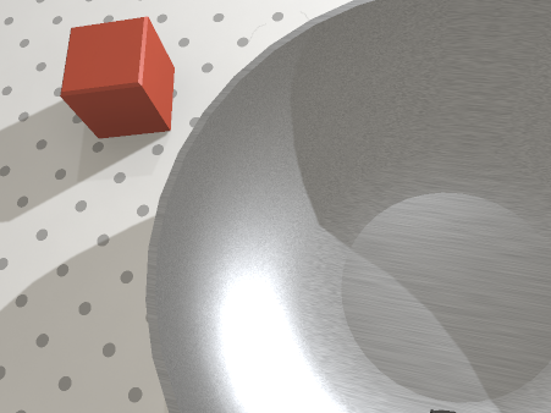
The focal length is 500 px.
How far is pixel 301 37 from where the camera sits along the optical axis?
7.27 inches

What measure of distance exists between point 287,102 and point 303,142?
0.058 ft

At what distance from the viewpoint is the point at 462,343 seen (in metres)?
0.181

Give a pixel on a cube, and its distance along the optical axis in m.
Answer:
(119, 78), 0.212 m

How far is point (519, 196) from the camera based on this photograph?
199 millimetres

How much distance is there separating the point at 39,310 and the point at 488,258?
0.188 metres

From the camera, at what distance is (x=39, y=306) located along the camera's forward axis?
21.7cm

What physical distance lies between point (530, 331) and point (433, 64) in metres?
0.107

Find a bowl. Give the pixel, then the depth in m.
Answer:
(418, 258), 0.196 m

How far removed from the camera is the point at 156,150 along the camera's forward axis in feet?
0.787

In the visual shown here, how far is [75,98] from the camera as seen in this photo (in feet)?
0.712

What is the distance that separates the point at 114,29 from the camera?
22.4 cm

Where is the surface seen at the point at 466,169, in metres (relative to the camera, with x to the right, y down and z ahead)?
(0.077, -0.015, 0.206)

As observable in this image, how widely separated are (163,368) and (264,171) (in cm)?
8.8

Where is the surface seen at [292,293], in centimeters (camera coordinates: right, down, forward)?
(0.7, 3.4, 19.4)

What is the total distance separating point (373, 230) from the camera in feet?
0.667
